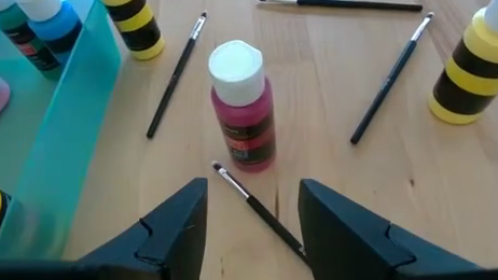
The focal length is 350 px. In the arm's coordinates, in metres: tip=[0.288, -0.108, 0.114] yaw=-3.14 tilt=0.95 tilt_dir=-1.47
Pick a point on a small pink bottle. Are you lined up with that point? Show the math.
Small pink bottle: at (241, 87)
Where the gripper would land, going straight down: (265, 276)
Error right in the image ≈ -0.003 m
Error up in the image ≈ 0.067 m
Image right, in the arm's axes = (cos(yaw), sin(yaw)) = (cos(-3.14), sin(-3.14)) = (-1.000, -0.002)
Image up, in the arm's axes = (-sin(yaw), cos(yaw)) = (0.002, -1.000)
Move = error right × image right + error up × image up = -0.003 × (-1.000, -0.002) + 0.067 × (0.002, -1.000) = (0.003, -0.067) m
Target = tip + move = (0.288, -0.108) + (0.003, -0.067) = (0.291, -0.175) m
Distance to move = √(0.003² + (-0.067)²) = 0.067 m
Lined up (within 0.02 m)? 0.067 ≥ 0.02, so no
